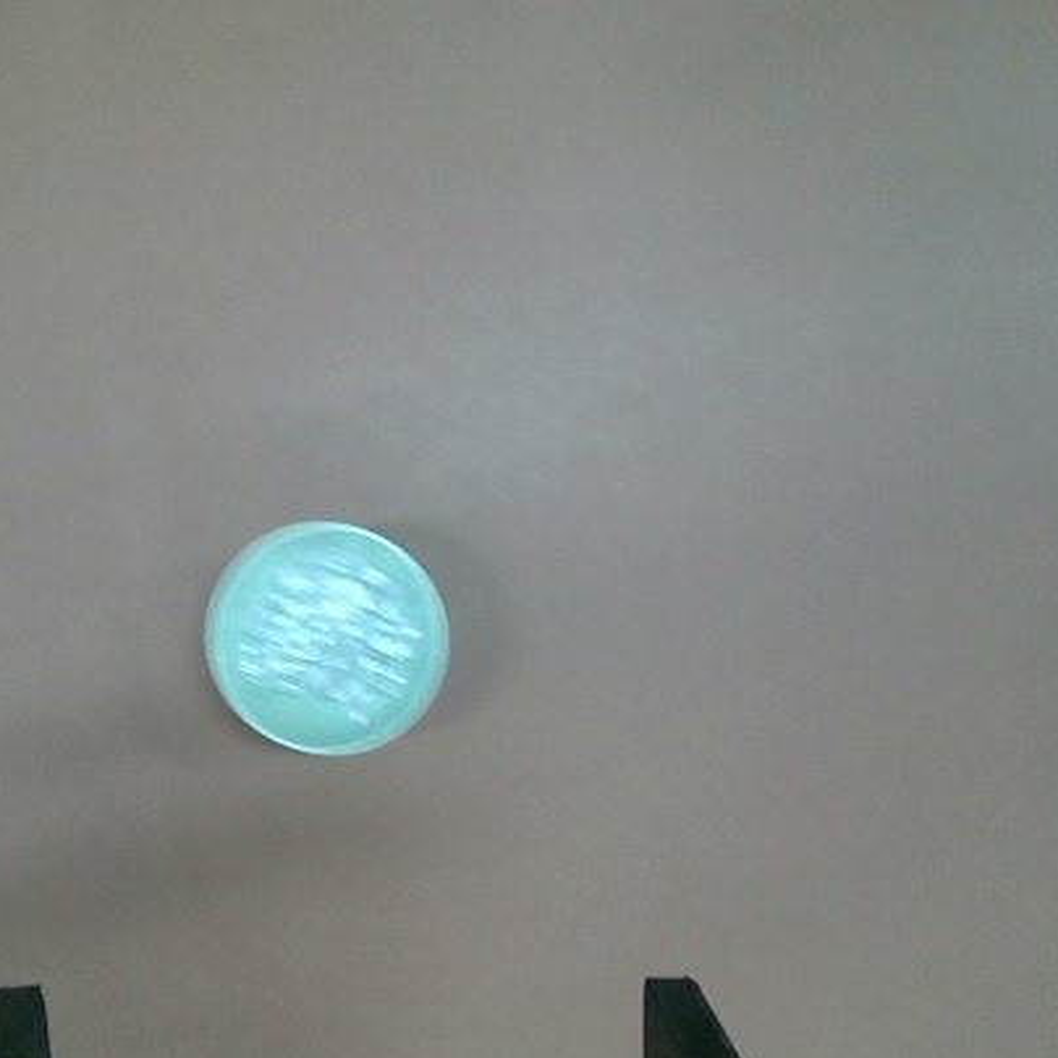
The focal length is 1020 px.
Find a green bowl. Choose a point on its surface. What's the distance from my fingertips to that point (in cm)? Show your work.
Where the fingertips would meet: pixel (347, 1001), depth ~ 16.4 cm
Green bowl: pixel (323, 621), depth ~ 61.3 cm
Ahead = object depth - fingertip depth = 61.3 - 16.4 = 44.9 cm
Right of the fingertips ~ -4.4 cm
Down from the fingertips ~ -6.6 cm
Distance = sqrt(ahead**2 + right**2 + down**2) = sqrt(44.9**2 + (-4.4)**2 + (-6.6)**2) = 45.6 cm
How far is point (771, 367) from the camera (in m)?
0.633
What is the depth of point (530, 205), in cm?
61.8
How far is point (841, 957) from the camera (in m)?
0.676
